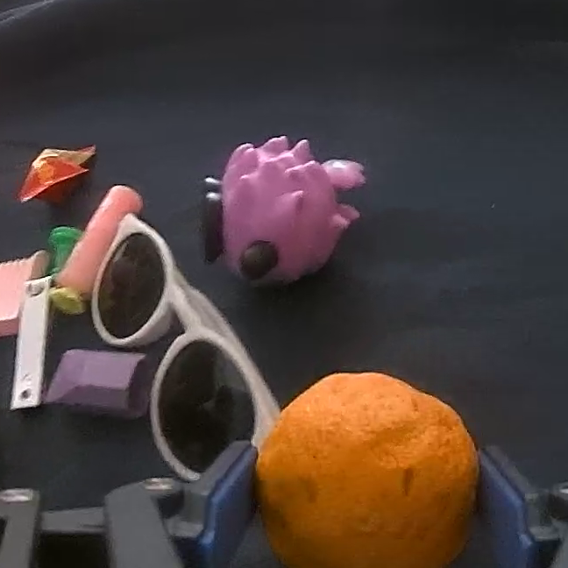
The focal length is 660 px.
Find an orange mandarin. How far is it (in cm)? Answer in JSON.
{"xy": [368, 482], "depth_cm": 11.1}
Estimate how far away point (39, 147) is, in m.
0.317
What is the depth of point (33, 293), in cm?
24.1
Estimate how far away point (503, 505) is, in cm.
10.5
